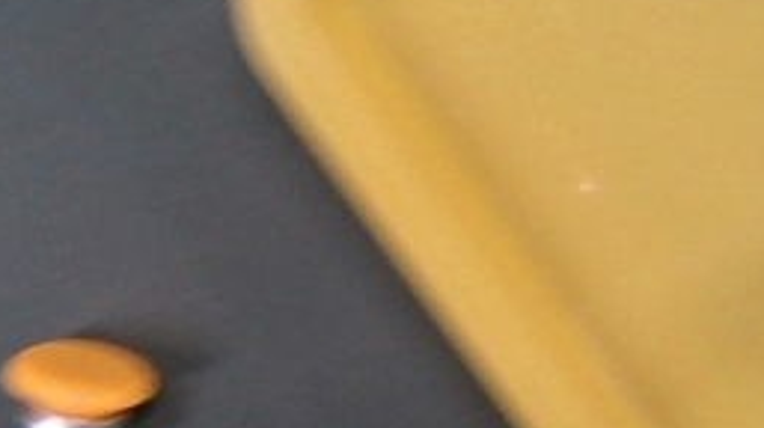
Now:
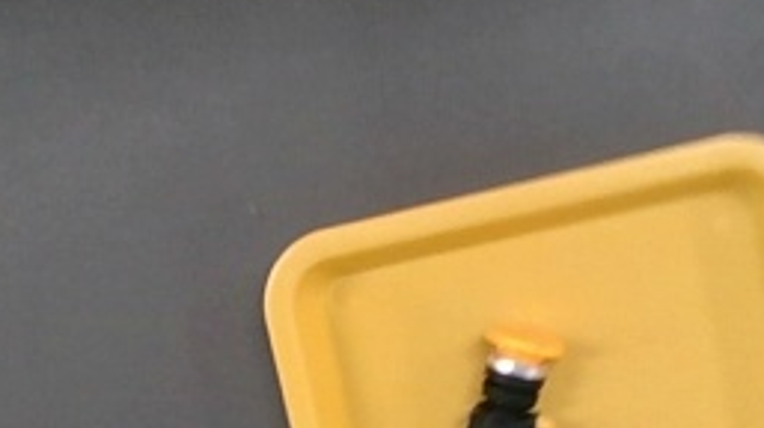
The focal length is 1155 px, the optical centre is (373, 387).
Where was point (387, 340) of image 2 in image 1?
[504, 19]
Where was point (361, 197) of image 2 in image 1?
out of view
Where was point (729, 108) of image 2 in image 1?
out of view
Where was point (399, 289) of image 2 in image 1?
out of view
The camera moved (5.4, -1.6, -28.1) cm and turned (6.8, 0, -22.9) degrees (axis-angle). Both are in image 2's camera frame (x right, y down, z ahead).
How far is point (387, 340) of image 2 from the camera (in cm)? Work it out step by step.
Match in image 1: (504, 19)
Lens distortion: small
Without the rotation = (504, 19) rotated by (-6.8, 0, 22.9) degrees = (603, 239)
Parallax in x = 603 − 387 = 216 px
Pixels from centre = 603 − 373 = 230 px
Depth = (focal length × move right − pixels from centre × move ahead) ÷ parallax = (1155 × 5.4 − 230 × (-28.1)) ÷ 216 = (6237 − (-6463)) ÷ 216 = 12700 ÷ 216 = 58.8 cm
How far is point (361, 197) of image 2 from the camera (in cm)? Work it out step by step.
Match in image 1: out of view, so can't triangulate
Estimated depth ≈ 58.2 cm
